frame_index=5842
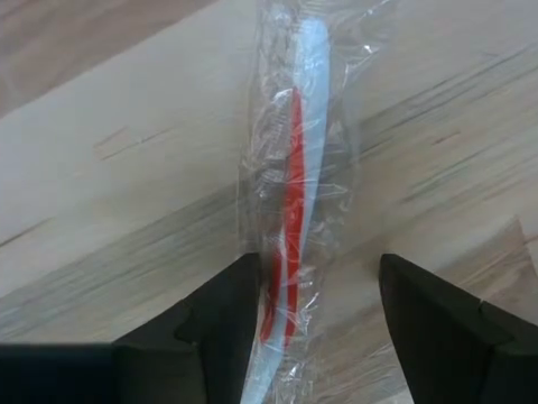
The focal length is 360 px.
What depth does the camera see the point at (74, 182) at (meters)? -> ~0.102 m
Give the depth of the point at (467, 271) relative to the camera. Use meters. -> ~0.104 m
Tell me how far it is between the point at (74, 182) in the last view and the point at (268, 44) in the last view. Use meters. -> ~0.064 m
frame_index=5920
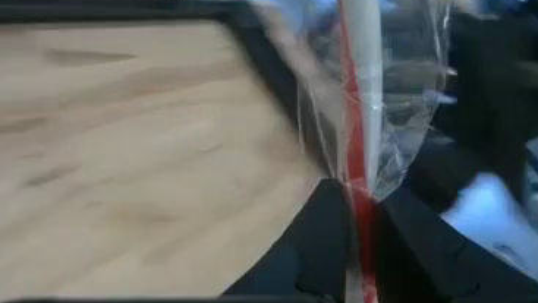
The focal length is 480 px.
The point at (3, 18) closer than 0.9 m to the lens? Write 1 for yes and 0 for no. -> 1
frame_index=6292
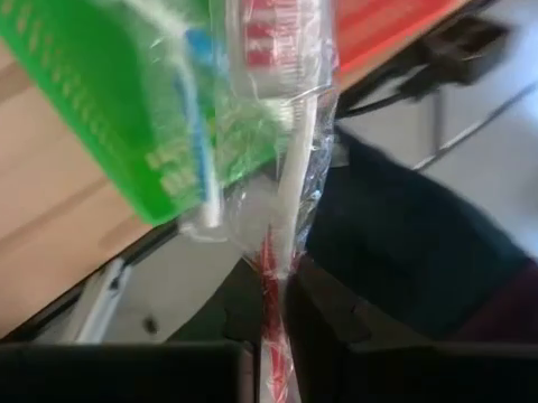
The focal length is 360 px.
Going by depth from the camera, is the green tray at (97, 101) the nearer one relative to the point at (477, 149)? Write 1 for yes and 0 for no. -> 1
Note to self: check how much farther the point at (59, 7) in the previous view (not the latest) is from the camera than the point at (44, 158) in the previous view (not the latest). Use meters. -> ~0.083 m
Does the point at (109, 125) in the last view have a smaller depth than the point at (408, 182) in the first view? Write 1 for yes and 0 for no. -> 0
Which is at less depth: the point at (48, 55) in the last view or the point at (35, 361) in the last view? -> the point at (35, 361) in the last view
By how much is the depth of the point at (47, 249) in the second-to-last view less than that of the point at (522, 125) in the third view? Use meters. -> 2.100 m
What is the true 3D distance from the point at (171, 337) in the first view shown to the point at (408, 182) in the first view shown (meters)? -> ~0.072 m
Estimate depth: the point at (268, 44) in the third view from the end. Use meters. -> ~0.091 m
